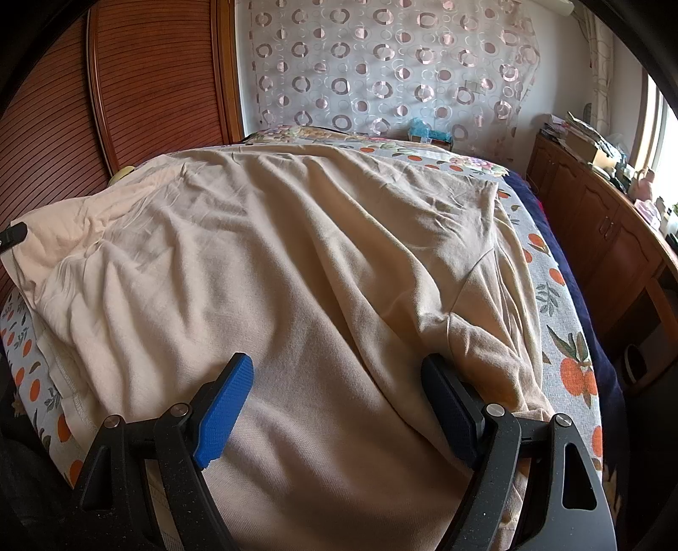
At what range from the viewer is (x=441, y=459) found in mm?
85

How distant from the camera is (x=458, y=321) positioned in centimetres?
10.1

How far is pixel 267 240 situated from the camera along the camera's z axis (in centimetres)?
16.3

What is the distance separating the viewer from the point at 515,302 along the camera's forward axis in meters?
0.133

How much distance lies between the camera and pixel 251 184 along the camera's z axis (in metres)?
0.221

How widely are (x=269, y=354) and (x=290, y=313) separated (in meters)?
0.023

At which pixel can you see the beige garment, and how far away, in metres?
(322, 237), 0.156 metres

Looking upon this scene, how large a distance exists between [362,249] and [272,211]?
0.079 metres

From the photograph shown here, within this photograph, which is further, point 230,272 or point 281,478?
point 230,272

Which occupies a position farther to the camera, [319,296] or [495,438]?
[319,296]

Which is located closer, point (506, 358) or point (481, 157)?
point (506, 358)

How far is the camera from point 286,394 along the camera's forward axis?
107 millimetres

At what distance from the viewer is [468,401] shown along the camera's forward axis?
7.2cm

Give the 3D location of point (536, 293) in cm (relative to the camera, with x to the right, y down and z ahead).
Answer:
(14.8, 0.2, 15.6)

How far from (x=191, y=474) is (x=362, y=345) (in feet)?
0.283

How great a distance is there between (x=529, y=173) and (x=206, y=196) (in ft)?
7.126

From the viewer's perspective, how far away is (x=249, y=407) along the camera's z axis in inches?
3.99

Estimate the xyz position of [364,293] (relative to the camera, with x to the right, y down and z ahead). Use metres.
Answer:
(0.014, 0.002, 0.136)
